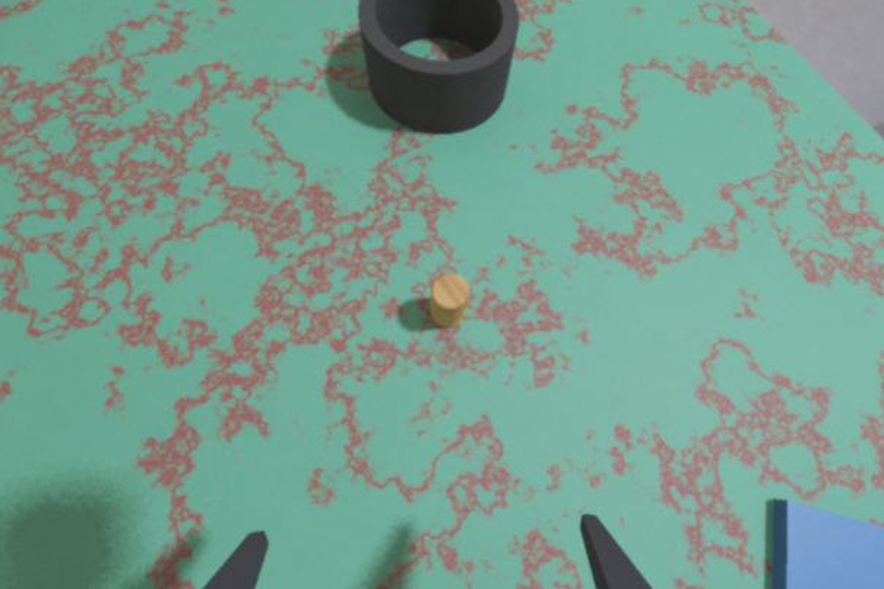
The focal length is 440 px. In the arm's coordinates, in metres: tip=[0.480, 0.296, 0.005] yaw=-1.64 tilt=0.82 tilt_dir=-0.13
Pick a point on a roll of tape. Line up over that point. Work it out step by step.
Roll of tape: pixel (443, 15)
Where the gripper would land, going straight down: (427, 501)
Gap right in the picture ≈ 0.017 m
Gap up in the picture ≈ 0.307 m
Picture right, in the arm's axes = (cos(yaw), sin(yaw)) = (cos(-1.64), sin(-1.64)) = (-0.069, -0.998)
Picture up, in the arm's axes = (-sin(yaw), cos(yaw)) = (0.998, -0.069)
Move = gap right · picture right + gap up · picture up = 0.017 · (-0.069, -0.998) + 0.307 · (0.998, -0.069) = (0.305, -0.038) m
Goal = tip + move = (0.480, 0.296) + (0.305, -0.038) = (0.785, 0.258) m
Length of the move = √(0.305² + (-0.038)²) = 0.307 m
Lined up before the move (within 0.02 m)? 0.307 ≥ 0.02, so no
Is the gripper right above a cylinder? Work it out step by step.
Cylinder: pixel (449, 300)
Where the gripper would land, going straight down: (427, 501)
Gap right in the picture ≈ 0.013 m
Gap up in the picture ≈ 0.092 m
Picture right, in the arm's axes = (cos(yaw), sin(yaw)) = (cos(-1.64), sin(-1.64)) = (-0.069, -0.998)
Picture up, in the arm's axes = (-sin(yaw), cos(yaw)) = (0.998, -0.069)
Move = gap right · picture right + gap up · picture up = 0.013 · (-0.069, -0.998) + 0.092 · (0.998, -0.069) = (0.091, -0.019) m
Goal = tip + move = (0.480, 0.296) + (0.091, -0.019) = (0.571, 0.277) m
Length of the move = √(0.091² + (-0.019)²) = 0.093 m
Lined up (within 0.02 m)? 0.093 ≥ 0.02, so no
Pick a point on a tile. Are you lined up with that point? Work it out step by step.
Tile: pixel (849, 588)
Where the gripper would land, going straight down: (427, 501)
Gap right in the picture ≈ 0.200 m
Gap up in the picture ≈ -0.047 m
Picture right, in the arm's axes = (cos(yaw), sin(yaw)) = (cos(-1.64), sin(-1.64)) = (-0.069, -0.998)
Picture up, in the arm's axes = (-sin(yaw), cos(yaw)) = (0.998, -0.069)
Move = gap right · picture right + gap up · picture up = 0.200 · (-0.069, -0.998) + (-0.047) · (0.998, -0.069) = (-0.061, -0.196) m
Goal = tip + move = (0.480, 0.296) + (-0.061, -0.196) = (0.419, 0.100) m
Length of the move = √((-0.061)² + (-0.196)²) = 0.205 m
Lined up (within 0.02 m)? 0.205 ≥ 0.02, so no
